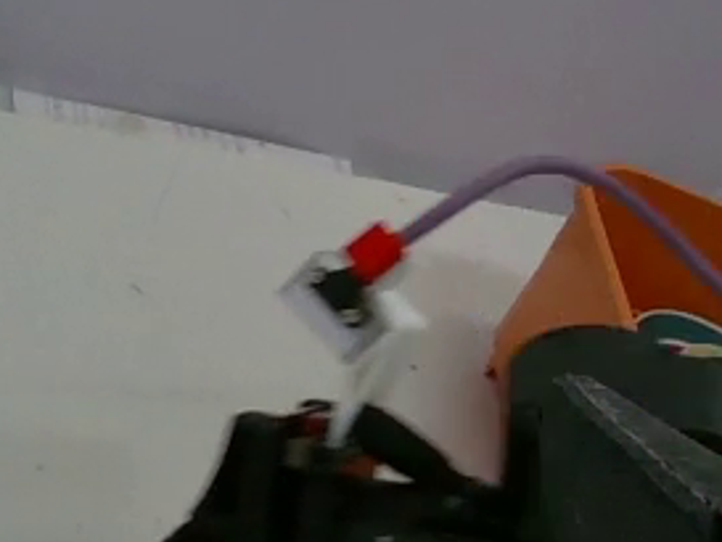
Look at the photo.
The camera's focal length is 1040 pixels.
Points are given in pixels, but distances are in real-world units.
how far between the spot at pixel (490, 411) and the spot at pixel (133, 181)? About 30.7 cm
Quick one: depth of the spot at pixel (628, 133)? About 101.8 cm
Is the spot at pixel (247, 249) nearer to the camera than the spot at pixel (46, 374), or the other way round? The spot at pixel (46, 374)
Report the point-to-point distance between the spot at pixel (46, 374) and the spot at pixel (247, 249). About 21.0 cm
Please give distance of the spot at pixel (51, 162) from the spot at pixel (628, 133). About 56.0 cm
